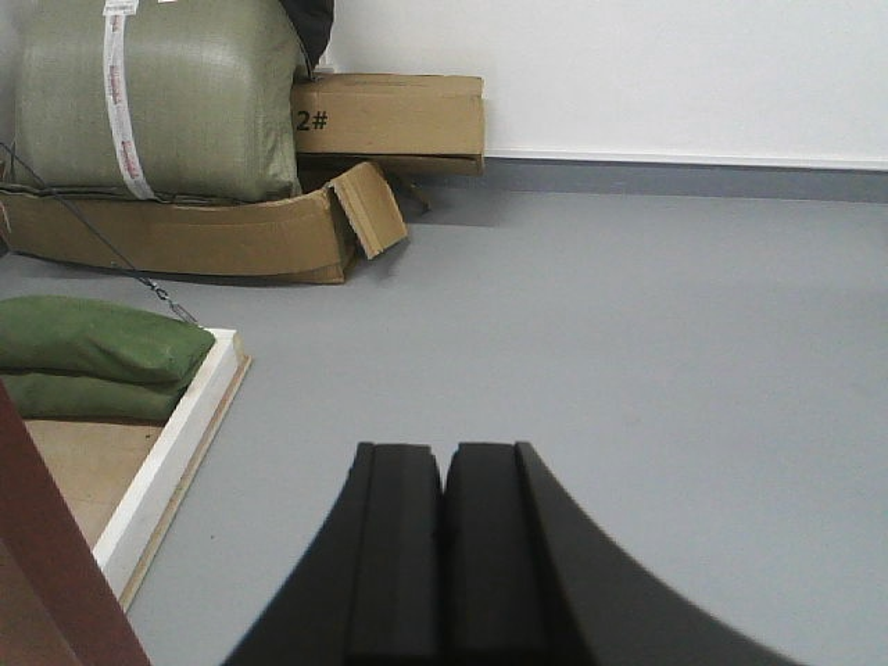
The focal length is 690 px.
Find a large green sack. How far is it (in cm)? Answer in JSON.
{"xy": [57, 333], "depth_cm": 129.5}
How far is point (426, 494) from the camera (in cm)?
11.7
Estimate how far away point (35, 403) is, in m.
1.341
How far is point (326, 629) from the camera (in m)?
0.086
